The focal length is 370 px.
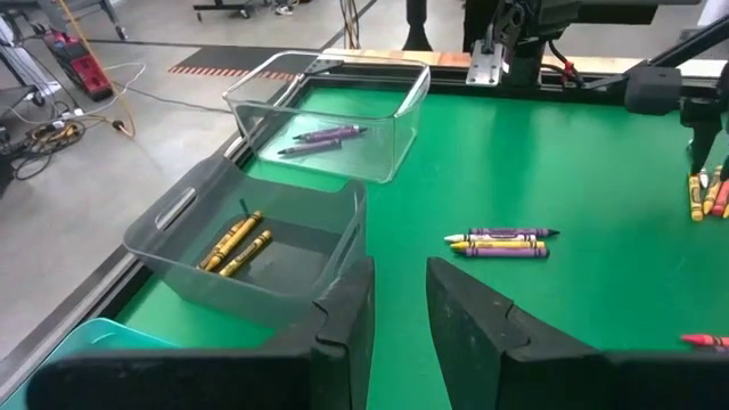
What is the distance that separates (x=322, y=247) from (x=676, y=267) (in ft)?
1.124

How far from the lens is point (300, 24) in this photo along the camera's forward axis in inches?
136.92

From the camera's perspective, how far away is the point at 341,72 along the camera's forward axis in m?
0.690

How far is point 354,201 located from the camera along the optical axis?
364 mm

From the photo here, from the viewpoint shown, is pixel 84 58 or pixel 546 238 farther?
pixel 84 58

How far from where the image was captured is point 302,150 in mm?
487

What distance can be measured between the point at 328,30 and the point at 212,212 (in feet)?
10.832

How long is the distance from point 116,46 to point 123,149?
2.041m

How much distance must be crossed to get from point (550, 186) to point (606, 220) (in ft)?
0.233

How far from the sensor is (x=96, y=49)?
3.548 meters

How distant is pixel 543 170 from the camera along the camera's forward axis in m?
0.458

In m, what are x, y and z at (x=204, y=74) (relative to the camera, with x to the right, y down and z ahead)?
(-1.284, -1.052, 2.882)

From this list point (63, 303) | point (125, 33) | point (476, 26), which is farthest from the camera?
point (125, 33)

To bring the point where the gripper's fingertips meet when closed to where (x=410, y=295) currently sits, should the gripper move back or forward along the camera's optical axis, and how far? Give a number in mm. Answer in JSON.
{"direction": "forward", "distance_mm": 240}

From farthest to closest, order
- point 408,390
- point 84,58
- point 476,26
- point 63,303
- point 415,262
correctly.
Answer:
1. point 84,58
2. point 63,303
3. point 476,26
4. point 415,262
5. point 408,390

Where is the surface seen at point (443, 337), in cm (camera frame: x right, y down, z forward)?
(1.8, 3.0, 8.5)

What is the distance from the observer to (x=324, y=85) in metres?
0.678

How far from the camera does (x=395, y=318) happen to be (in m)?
0.333

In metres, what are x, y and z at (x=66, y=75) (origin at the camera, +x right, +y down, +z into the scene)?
(-2.451, -1.080, 2.968)

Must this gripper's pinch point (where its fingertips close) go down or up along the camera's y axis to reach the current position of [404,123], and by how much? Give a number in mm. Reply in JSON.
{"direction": "up", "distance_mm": 120}

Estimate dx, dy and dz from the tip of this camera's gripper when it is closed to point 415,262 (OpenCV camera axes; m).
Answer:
(0.038, 0.036, 0.267)

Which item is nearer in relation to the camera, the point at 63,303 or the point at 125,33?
the point at 63,303

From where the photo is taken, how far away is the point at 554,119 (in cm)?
53.5

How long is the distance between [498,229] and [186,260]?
0.336 m

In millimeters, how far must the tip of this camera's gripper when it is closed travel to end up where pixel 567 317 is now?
276

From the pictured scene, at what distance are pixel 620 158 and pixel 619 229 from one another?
129 mm

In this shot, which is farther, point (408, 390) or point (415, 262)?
point (415, 262)
